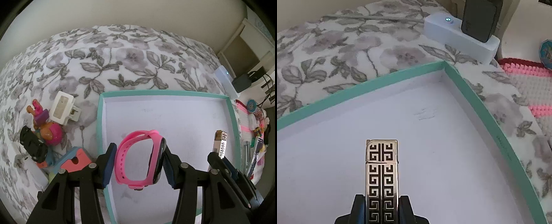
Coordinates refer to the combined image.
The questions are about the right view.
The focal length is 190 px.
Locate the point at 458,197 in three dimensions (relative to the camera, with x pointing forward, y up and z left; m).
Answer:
(0.156, -0.073, -0.041)

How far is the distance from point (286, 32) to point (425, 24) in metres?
0.30

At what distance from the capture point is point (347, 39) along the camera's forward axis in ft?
0.96

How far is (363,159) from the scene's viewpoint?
0.17 metres

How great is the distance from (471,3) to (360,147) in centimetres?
22.3

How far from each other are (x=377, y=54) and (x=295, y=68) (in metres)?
0.12

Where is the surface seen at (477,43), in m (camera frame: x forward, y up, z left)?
(0.253, 0.099, -0.091)

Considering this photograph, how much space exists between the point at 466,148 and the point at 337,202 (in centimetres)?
13.3

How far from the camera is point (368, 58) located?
25.9 cm

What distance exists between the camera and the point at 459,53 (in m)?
0.28

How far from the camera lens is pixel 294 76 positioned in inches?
9.43

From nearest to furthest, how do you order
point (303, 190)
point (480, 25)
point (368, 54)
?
point (303, 190) < point (480, 25) < point (368, 54)

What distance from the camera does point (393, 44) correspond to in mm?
281

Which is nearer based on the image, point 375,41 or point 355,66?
point 355,66

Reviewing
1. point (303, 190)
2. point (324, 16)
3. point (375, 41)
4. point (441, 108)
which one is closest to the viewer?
point (303, 190)

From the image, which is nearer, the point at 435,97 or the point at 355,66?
the point at 435,97

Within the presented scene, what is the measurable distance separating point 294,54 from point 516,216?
38.6cm

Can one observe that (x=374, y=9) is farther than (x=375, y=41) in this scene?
Yes

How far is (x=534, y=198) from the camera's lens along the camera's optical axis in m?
0.13

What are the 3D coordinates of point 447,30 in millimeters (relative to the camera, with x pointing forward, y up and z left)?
(269, 122, -53)

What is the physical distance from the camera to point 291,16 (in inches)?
13.63

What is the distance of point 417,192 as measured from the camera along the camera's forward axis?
0.515 ft
